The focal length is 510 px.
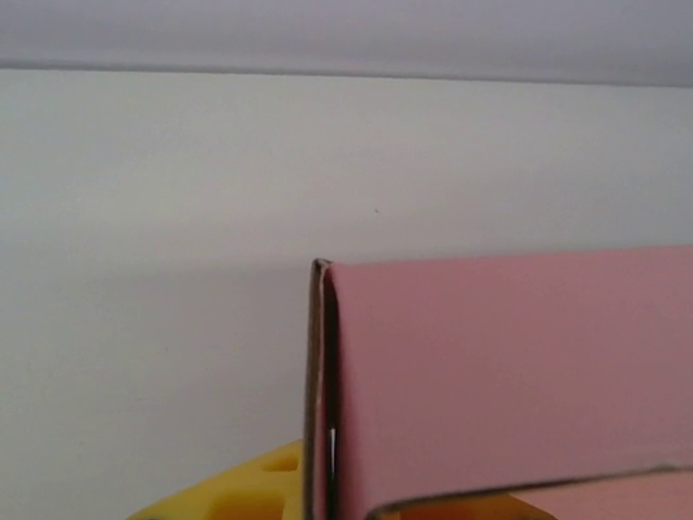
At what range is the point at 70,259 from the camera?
11.09 inches

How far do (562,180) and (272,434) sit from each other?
304 mm

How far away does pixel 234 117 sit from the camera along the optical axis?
15.49 inches

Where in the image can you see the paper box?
[541, 385]

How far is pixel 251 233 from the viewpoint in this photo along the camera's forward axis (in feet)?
1.038

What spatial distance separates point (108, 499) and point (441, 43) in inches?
18.56

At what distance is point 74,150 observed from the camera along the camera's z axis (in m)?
0.340

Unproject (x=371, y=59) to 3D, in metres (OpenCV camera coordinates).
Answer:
(0.024, -0.194, 0.501)

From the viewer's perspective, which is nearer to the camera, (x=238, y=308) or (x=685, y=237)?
(x=238, y=308)

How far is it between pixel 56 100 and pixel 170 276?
191 mm

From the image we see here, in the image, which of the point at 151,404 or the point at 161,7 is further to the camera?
the point at 161,7

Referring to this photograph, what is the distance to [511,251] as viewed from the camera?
34.1cm

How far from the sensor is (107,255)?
287 mm

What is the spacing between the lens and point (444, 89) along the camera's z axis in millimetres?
472

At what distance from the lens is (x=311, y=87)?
437mm

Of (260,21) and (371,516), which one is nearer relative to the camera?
(371,516)

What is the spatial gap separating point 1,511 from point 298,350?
0.466 feet

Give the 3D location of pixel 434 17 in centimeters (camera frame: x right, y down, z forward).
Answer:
(8.3, -22.6, 48.4)
